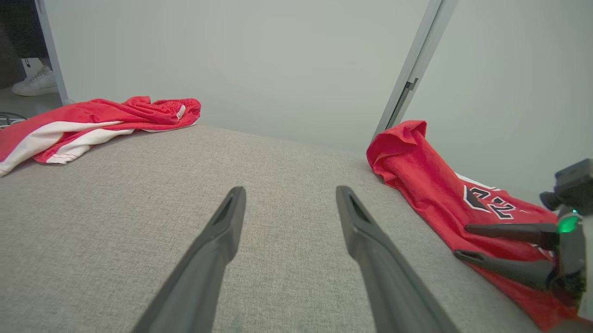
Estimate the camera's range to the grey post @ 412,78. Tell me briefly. The camera sees the grey post @ 412,78 at a depth of 0.648 metres.
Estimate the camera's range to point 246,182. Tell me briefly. The camera sees point 246,182 at a depth of 0.285 metres.
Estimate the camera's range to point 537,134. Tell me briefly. The camera sees point 537,134 at a depth of 0.715 metres.
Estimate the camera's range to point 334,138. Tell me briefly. The camera sees point 334,138 at a depth of 0.739 metres.
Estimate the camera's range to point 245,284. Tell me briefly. The camera sees point 245,284 at a depth of 0.179 metres.
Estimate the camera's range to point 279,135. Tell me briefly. The camera sees point 279,135 at a depth of 0.733 metres.
